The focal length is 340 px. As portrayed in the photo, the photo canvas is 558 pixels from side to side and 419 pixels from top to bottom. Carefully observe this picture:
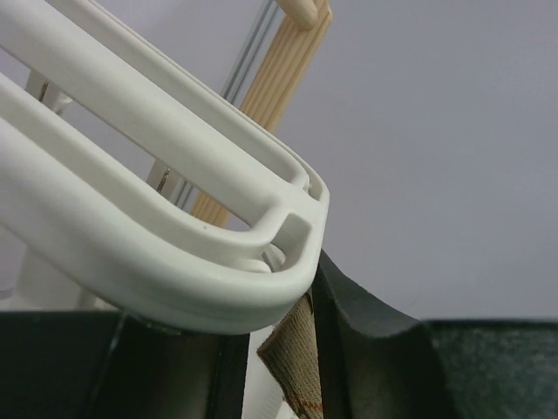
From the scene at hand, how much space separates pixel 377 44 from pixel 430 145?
0.784 ft

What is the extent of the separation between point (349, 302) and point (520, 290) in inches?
31.47

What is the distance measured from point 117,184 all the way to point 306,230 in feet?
0.190

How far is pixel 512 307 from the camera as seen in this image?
2.361 feet

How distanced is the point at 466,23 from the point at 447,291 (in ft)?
1.812

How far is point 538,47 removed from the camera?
2.091 feet

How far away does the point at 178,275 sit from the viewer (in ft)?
0.223

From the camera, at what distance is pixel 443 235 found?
0.736m

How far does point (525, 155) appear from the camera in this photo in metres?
0.669

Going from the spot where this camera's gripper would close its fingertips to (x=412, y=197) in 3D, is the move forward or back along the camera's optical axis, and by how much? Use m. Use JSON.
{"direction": "forward", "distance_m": 0.592}

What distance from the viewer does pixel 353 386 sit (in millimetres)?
61

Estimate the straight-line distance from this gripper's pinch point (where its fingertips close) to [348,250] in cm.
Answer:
67.4

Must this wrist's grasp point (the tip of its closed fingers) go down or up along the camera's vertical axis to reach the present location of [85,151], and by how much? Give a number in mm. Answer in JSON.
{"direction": "up", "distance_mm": 33}

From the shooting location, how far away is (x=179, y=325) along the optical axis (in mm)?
69

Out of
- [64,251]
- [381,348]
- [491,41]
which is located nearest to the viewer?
[381,348]

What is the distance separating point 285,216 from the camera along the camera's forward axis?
0.362 feet

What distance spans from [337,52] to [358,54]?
1.79 inches

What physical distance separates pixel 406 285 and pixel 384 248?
9.9 centimetres

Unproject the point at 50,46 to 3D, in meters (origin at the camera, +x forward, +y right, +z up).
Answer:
(0.105, -0.072, 0.051)

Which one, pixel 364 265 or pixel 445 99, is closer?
pixel 445 99

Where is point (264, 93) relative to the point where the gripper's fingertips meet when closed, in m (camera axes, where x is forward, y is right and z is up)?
(0.249, -0.021, 0.155)

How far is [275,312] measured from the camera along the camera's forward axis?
0.266 ft

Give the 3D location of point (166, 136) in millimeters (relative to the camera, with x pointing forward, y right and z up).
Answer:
(111, -38, 24)

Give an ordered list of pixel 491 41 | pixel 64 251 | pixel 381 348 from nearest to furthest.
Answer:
pixel 381 348, pixel 64 251, pixel 491 41

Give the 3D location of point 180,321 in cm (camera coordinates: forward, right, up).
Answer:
(7.1, -2.2, -2.3)

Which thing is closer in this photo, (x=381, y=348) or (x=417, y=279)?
(x=381, y=348)

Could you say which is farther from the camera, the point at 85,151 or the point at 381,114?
the point at 381,114
